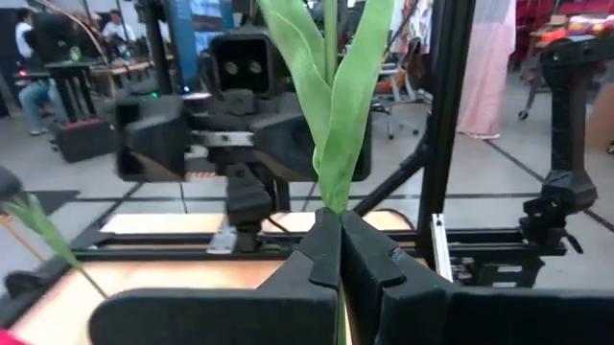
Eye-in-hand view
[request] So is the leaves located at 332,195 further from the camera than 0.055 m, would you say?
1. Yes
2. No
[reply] 1.
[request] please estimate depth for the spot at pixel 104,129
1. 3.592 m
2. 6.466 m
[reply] 1.
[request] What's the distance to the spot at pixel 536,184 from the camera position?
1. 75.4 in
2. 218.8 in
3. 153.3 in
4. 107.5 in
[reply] 4.
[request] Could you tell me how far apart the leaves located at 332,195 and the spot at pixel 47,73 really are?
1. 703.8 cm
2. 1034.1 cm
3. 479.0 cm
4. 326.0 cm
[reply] 3.
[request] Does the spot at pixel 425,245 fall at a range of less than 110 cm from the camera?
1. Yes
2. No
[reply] 1.
